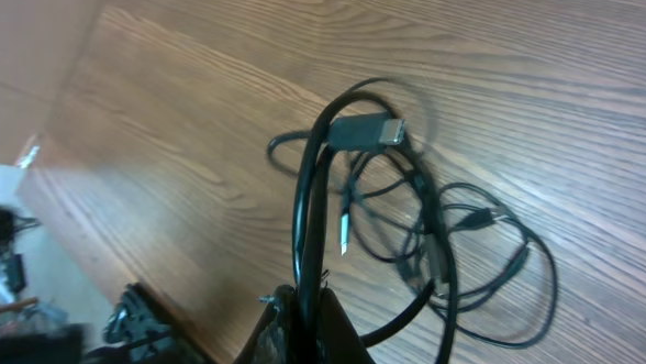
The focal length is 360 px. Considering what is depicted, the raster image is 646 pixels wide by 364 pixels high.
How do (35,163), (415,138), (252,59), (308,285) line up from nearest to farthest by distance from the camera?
1. (308,285)
2. (415,138)
3. (252,59)
4. (35,163)

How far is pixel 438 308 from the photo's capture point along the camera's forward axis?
0.36m

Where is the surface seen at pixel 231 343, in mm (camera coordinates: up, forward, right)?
(-205, 453, -117)

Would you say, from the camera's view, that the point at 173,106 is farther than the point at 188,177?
Yes

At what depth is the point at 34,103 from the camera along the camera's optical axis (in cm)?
67.2

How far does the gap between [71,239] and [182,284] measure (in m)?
0.27

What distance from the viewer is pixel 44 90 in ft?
2.21

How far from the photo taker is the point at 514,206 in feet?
1.15

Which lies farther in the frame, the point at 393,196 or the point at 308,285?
the point at 393,196

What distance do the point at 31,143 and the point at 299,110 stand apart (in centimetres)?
60.5

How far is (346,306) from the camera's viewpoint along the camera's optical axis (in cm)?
40.2

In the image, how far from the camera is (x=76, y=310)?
1.80m

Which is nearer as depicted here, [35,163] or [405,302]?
[405,302]

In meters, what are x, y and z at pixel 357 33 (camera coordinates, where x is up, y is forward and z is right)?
(0.187, 0.446, 0.044)

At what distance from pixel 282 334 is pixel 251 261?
16.07 inches

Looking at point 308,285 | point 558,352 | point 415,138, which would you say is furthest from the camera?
point 415,138

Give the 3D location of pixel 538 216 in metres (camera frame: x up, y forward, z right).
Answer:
(-0.032, 0.342, 0.204)

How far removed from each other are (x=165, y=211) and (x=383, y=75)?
370 millimetres

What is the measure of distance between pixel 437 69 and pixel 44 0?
2.271ft

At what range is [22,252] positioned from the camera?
2073mm

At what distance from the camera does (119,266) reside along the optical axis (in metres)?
0.55

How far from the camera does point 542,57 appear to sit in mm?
360

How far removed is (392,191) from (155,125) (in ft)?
1.31
